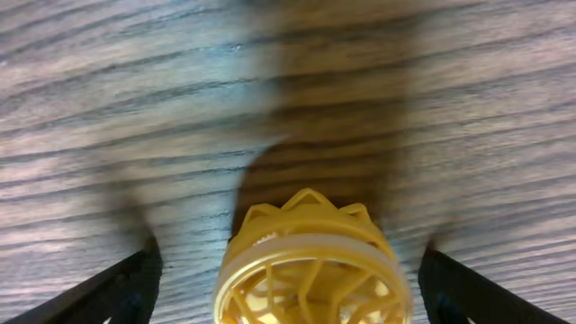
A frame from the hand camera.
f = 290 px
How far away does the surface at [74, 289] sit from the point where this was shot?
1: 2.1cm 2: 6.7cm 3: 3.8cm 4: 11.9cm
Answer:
2
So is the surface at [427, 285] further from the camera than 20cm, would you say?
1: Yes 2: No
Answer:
2
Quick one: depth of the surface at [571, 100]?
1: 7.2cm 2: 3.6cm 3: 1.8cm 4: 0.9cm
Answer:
1
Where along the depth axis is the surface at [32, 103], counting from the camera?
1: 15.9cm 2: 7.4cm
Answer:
2
